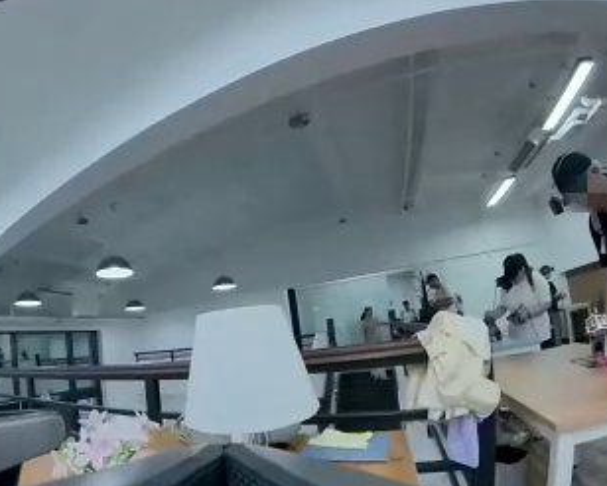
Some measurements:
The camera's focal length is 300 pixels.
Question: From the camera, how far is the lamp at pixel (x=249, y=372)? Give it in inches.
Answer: 14.0

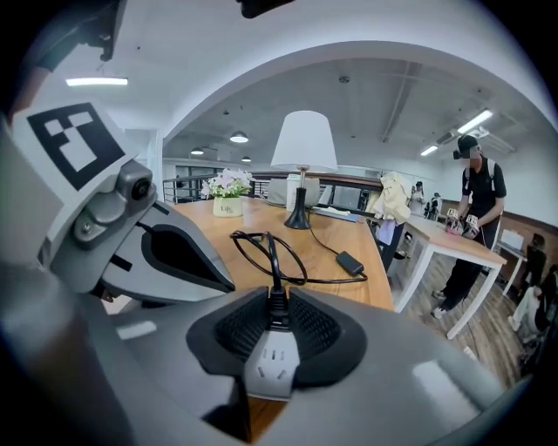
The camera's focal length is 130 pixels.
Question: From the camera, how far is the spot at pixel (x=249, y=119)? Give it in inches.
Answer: 134.6

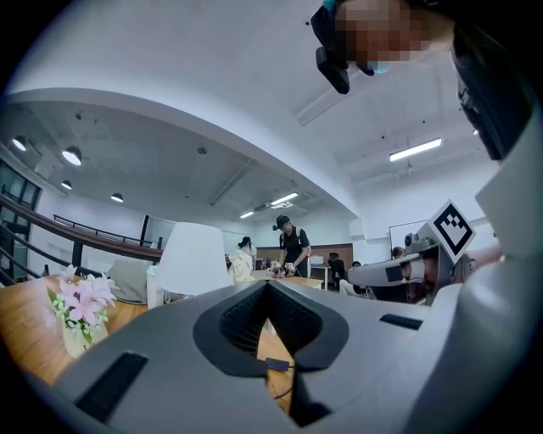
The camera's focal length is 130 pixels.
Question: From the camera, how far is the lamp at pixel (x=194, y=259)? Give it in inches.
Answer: 10.2

